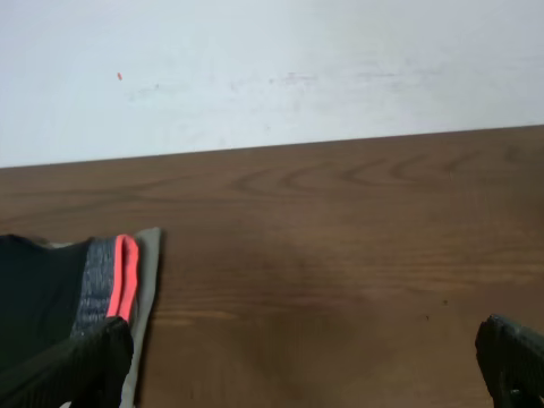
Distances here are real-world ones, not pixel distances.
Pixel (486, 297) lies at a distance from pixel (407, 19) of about 44.2 centimeters.
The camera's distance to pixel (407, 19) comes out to 56.4 centimeters.
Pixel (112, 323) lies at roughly 8.9 centimeters from the camera.
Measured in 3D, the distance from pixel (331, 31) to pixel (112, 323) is 58.5 centimeters.
